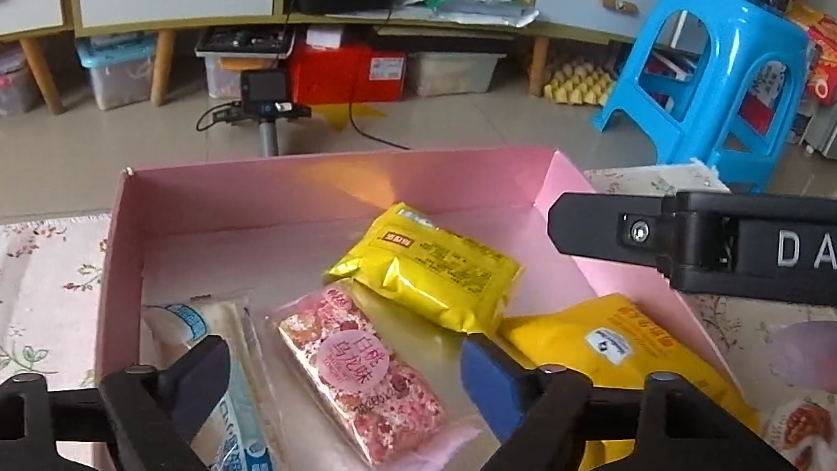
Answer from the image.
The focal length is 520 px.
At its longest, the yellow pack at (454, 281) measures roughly 7.6cm.
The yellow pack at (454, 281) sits 23.0cm from the camera.
